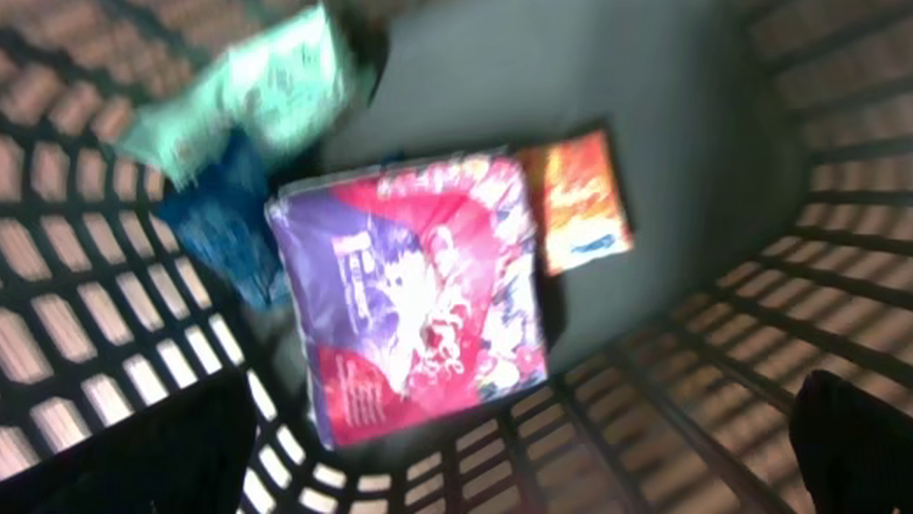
Scanning this image right to left, as in Arabic, would you reach the green packet located at <284, 83> before or after the centre? Return JSON.
Answer: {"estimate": "after"}
Measuring the gap starting at the blue packet located at <210, 214> and ending at the gripper, which direction would the ruler point, from the camera's view, left or right? Return JSON.
Answer: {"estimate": "right"}
